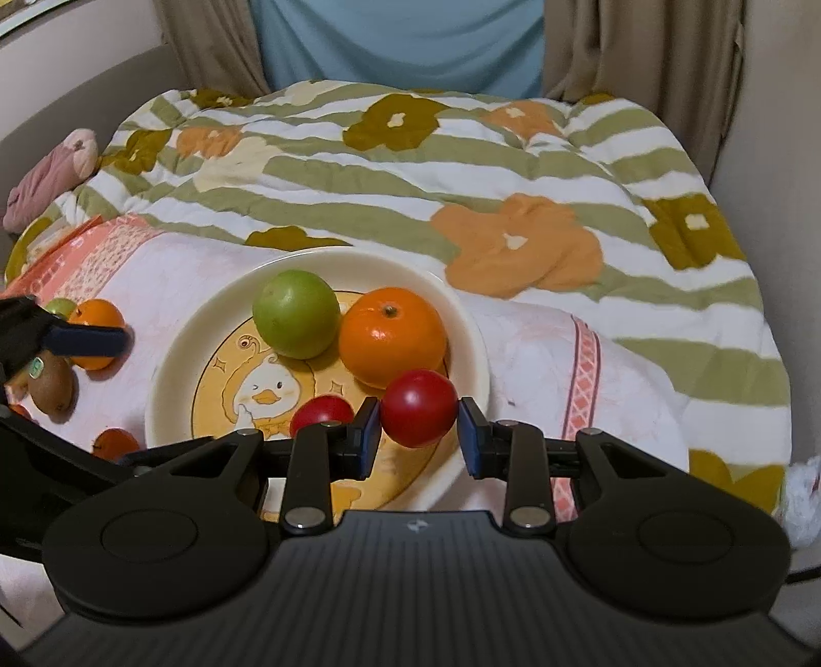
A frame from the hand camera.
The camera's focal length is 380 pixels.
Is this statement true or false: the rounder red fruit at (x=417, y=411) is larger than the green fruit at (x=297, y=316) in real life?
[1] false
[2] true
1
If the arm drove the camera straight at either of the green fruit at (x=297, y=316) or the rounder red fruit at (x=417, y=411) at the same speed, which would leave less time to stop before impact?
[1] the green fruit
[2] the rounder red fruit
2
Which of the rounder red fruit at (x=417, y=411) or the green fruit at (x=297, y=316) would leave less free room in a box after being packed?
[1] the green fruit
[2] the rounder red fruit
1
